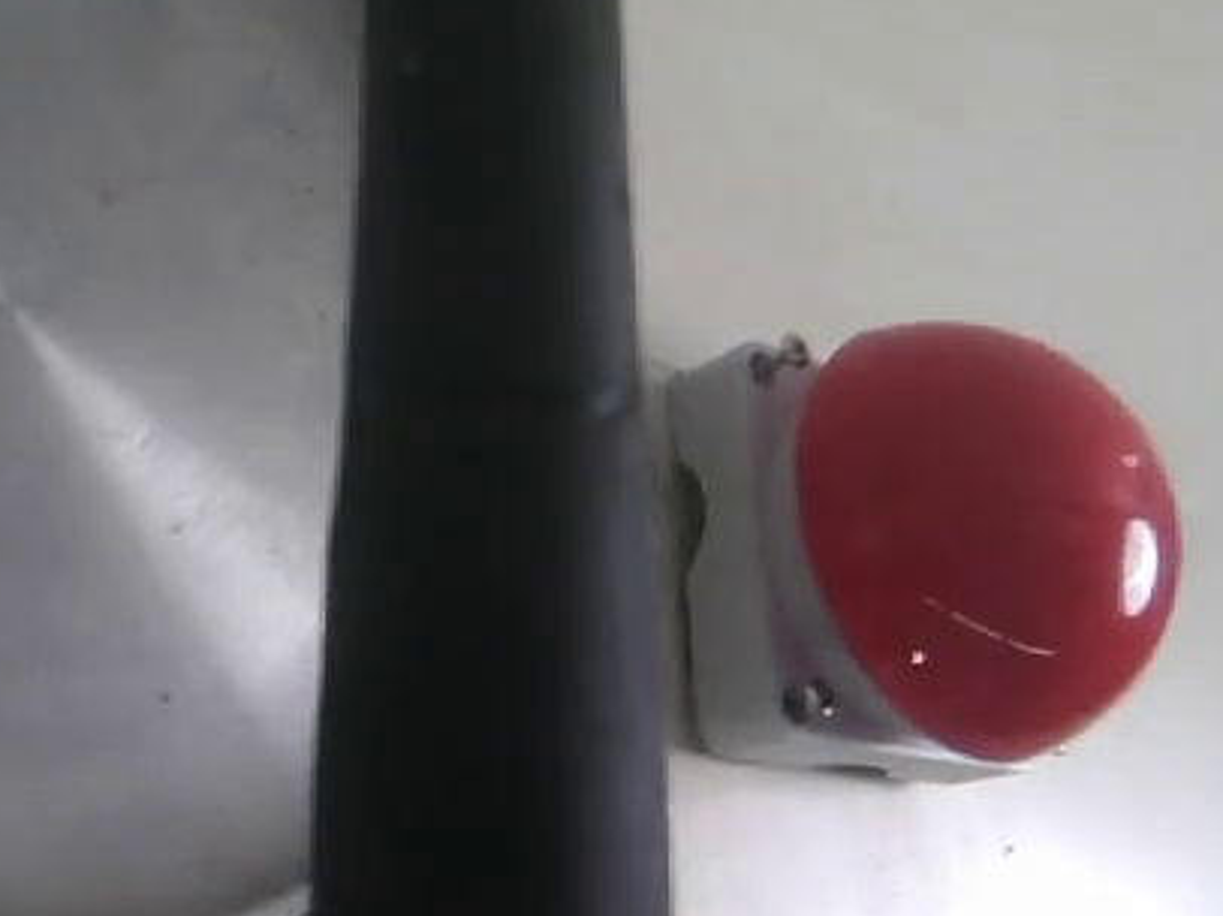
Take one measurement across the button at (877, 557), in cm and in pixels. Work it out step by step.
Real size ≈ 9.5 cm
Opposite edges: (682, 573), (1181, 533)
Size in pixels = √((1181 - 682)² + (573 - 533)²) = 501 px
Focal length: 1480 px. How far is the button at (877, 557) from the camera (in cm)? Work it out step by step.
Distance = focal length × real size / size in pixels = 1480 × 9.5 / 501 = 28.1 cm
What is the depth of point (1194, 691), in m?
0.431
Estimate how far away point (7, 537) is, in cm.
21.8
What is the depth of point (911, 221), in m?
0.388
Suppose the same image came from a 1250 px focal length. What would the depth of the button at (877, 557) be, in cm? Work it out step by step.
Distance = focal length × real size / size in pixels = 1250 × 9.5 / 501 = 23.7 cm
